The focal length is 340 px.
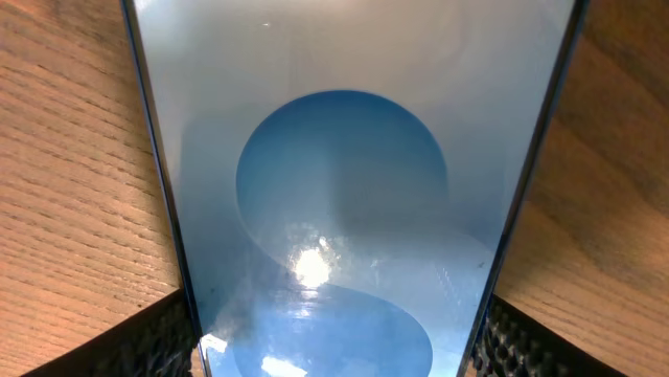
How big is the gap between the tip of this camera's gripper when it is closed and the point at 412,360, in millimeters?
27

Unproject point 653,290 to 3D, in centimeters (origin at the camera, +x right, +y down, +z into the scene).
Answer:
(8.9, 2.9, 9.5)

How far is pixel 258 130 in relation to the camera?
0.240 feet

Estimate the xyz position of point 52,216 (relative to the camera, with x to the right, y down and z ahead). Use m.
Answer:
(-0.070, 0.007, 0.083)

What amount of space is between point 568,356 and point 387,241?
0.135 feet

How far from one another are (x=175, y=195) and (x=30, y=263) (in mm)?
48

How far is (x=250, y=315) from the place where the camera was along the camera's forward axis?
0.092 metres

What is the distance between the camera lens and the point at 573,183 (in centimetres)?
7.9

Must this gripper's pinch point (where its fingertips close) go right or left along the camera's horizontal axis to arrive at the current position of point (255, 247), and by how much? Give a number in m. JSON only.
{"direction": "left", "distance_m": 0.019}

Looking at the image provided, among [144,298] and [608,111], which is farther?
[144,298]

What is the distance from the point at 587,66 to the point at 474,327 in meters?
0.069

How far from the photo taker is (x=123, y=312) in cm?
9.8

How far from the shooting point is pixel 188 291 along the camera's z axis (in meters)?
0.090

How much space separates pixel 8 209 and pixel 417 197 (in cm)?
9.9

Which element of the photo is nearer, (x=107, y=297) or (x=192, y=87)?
(x=192, y=87)

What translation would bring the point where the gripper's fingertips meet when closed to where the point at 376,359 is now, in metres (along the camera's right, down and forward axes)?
(0.012, 0.014, 0.000)

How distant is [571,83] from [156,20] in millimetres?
83

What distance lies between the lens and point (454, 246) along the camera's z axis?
8.4 centimetres

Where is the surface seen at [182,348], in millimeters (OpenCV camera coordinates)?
(-40, 41, 87)

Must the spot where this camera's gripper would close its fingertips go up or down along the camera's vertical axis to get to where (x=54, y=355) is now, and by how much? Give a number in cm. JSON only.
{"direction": "down", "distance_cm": 1.9}

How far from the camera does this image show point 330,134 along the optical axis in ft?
0.242

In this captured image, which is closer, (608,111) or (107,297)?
(608,111)

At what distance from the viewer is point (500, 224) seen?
0.083 meters

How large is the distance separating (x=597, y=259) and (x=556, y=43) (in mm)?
59

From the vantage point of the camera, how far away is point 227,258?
0.279 ft
